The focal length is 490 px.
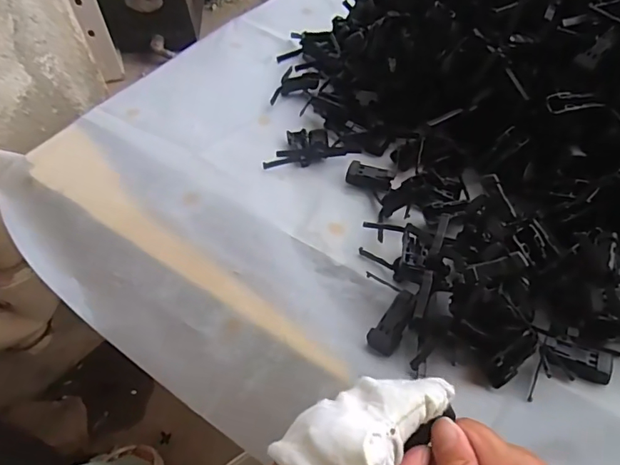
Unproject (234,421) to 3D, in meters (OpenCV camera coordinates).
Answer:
(-0.054, 0.139, 0.362)

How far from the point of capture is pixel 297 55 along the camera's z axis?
2.089ft

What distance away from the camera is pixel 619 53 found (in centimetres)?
38.3

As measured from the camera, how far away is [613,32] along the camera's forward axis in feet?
1.253

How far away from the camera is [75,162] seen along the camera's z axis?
0.527m

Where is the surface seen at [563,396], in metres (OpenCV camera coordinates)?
(0.178, 0.114, 0.321)

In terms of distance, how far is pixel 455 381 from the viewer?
338 millimetres

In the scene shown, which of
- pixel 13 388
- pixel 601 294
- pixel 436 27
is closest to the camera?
pixel 601 294

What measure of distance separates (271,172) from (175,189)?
9.2cm

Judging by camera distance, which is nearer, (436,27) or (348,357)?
(348,357)

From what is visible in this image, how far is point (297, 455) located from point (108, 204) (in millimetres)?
335

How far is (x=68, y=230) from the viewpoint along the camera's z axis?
0.475 meters

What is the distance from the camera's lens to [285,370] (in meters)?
0.362

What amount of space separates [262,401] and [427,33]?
1.206 feet

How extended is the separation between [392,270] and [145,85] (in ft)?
1.310

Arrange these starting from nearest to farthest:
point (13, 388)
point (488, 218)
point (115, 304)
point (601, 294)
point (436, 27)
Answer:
point (601, 294) → point (488, 218) → point (115, 304) → point (436, 27) → point (13, 388)

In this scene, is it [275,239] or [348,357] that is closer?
[348,357]

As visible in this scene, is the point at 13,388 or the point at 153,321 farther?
the point at 13,388

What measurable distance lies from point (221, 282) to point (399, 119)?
9.92 inches

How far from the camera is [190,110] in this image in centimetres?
56.2

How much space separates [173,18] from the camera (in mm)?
729

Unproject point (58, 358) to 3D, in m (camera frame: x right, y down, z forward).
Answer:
(-0.419, 0.214, 0.868)

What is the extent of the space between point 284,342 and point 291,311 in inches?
1.11
